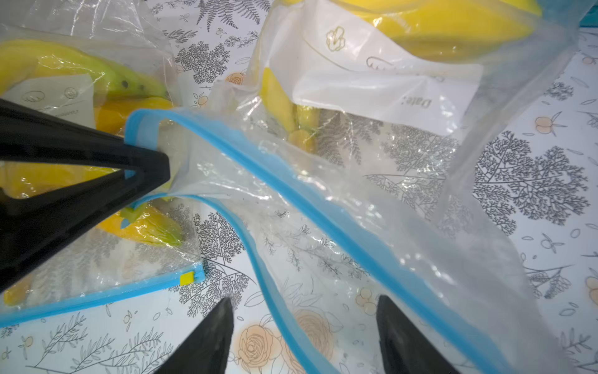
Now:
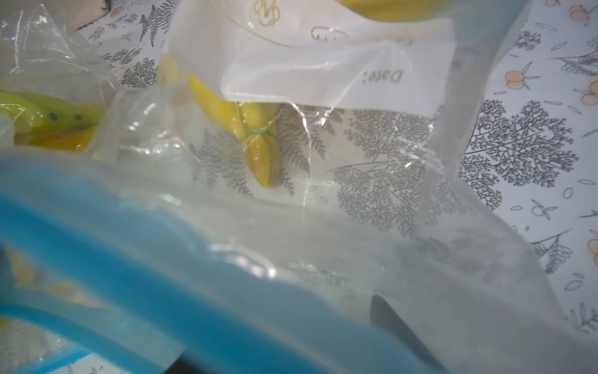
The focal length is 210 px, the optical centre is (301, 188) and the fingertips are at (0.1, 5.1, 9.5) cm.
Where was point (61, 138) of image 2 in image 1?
[120, 103]
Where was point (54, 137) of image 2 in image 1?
[115, 101]
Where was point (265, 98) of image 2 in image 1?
[323, 106]
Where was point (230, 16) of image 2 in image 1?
[307, 40]
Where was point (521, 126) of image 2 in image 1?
[543, 167]
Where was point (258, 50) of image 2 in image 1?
[325, 69]
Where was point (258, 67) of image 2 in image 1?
[323, 82]
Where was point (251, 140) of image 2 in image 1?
[298, 136]
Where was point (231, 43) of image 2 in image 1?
[305, 61]
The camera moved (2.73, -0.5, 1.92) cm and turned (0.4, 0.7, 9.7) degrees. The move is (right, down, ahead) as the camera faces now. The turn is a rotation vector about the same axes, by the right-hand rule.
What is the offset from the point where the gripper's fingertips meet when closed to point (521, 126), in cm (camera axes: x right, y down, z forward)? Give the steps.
In image 1: (543, 167)
Lens distortion: small
Corrected for the turn = (543, 167) rotated by (-0.4, -0.7, -9.7) degrees = (530, 129)
Disparity in x = 530 − 521 = 9 px, too small to triangulate
Depth by eye ≈ 14.4 cm
Right of the camera ≈ 15.2 cm
Down from the camera ≈ -4.0 cm
Offset = (right, down, depth) − fingertips = (15.2, -4.0, 14.4) − (0.1, 5.1, 9.5) = (15.1, -9.1, 4.9) cm
Between the fingers? no
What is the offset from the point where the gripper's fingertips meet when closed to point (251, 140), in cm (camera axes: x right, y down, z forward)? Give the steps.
In image 1: (298, 136)
Lens distortion: small
Corrected for the turn = (298, 136) rotated by (-0.4, -0.7, -9.7) degrees = (287, 139)
Disparity in x = 287 − 251 = 36 px
Pixels from centre = 287 − 301 = -14 px
Depth = (focal length × move right − pixels from centre × move ahead) / disparity = (210 × 2.73 − (-14) × 1.92) / 36 = (573.3 − (-26.88)) / 36 = 600.18 / 36 = 16.7 cm
Right of the camera ≈ -4.0 cm
Down from the camera ≈ -3.5 cm
Offset = (right, down, depth) − fingertips = (-4.0, -3.5, 16.7) − (0.1, 5.1, 9.5) = (-4.1, -8.6, 7.2) cm
Between the fingers? no
